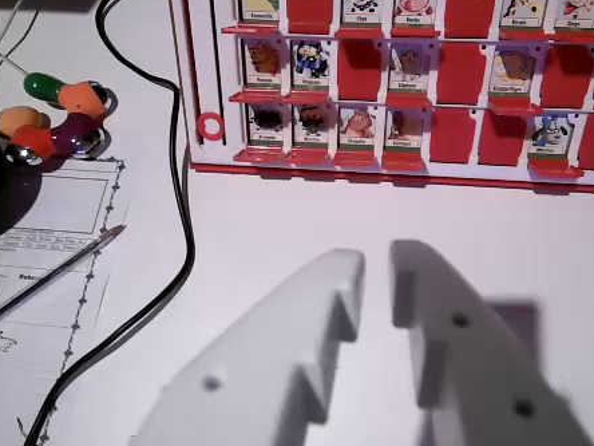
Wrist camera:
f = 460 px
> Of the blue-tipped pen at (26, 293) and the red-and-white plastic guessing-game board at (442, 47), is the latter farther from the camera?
No
